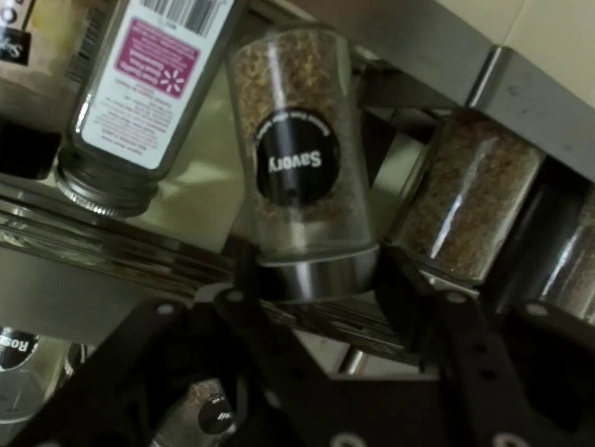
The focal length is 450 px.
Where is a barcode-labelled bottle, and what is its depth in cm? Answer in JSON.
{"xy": [148, 94], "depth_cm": 16.3}
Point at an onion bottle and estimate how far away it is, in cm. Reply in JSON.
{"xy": [12, 81], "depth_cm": 15.5}
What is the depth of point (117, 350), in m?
0.101
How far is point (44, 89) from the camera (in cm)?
15.8
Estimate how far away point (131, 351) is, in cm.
10.0
